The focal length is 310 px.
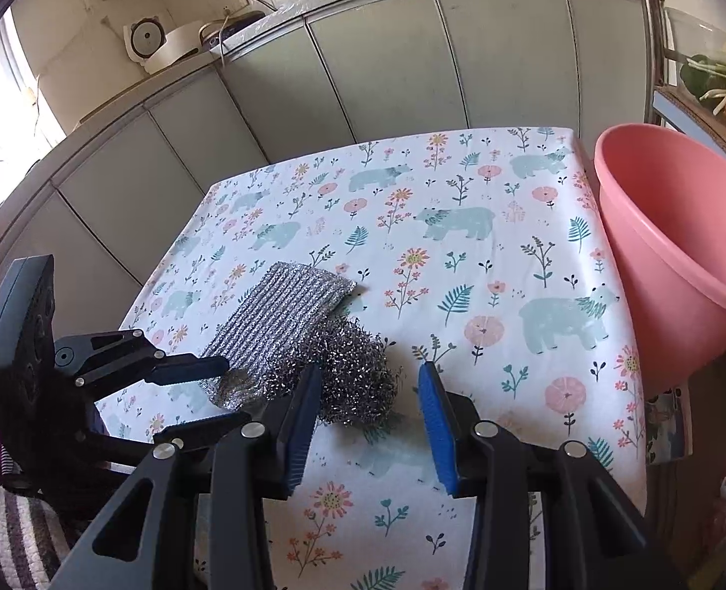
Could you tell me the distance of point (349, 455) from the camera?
0.148m

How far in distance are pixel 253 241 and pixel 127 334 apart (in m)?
0.171

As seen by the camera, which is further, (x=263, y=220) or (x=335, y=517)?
(x=263, y=220)

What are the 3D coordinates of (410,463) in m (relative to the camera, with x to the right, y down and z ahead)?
(0.023, 0.084, 0.136)

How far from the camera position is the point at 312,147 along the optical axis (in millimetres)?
1044

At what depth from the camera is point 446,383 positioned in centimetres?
15.6

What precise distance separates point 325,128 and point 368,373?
104.3cm

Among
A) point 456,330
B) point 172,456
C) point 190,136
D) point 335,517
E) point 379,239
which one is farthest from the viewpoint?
point 190,136

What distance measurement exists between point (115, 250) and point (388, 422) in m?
0.762

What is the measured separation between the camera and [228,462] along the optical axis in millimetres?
63

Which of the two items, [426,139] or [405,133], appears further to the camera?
[405,133]

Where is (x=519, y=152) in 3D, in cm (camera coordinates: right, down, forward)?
(15.2, -13.9, 25.0)

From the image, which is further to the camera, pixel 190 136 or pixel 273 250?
pixel 190 136

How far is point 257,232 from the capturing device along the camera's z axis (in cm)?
31.9

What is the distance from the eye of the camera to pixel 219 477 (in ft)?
0.188

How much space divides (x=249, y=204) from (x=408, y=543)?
1.270 feet

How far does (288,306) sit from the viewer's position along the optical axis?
22.4cm

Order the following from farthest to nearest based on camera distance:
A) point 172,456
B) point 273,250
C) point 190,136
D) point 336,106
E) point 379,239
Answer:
point 336,106, point 190,136, point 273,250, point 379,239, point 172,456

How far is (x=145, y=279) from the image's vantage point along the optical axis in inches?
25.84

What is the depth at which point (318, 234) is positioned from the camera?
0.912 feet

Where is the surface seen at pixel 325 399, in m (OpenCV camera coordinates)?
(-0.018, 0.051, 0.145)

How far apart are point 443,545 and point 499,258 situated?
0.576 feet

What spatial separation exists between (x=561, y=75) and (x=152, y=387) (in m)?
1.145
